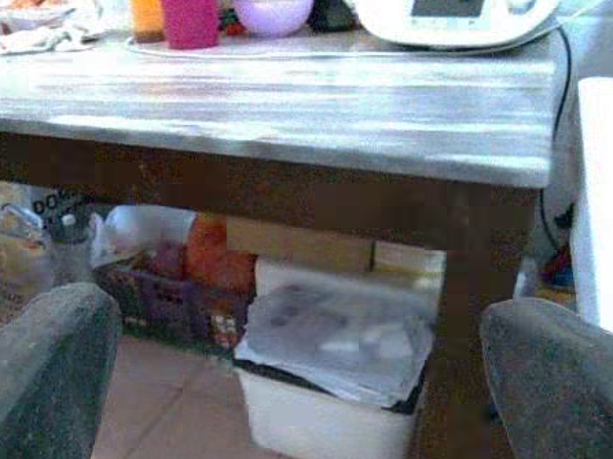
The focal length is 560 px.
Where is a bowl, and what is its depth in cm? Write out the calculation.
Position in the image: (272, 13)
Opposite edges: (237, 13), (309, 13)
Apparent size = 309 − 237 = 72 px
Actual size ≈ 11.8 cm
Depth = focal length × actual size ÷ apparent size = 560 × 11.8 ÷ 72 = 91.8 cm
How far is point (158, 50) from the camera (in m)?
0.869
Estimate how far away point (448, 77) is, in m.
0.625
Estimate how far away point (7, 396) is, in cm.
6.4
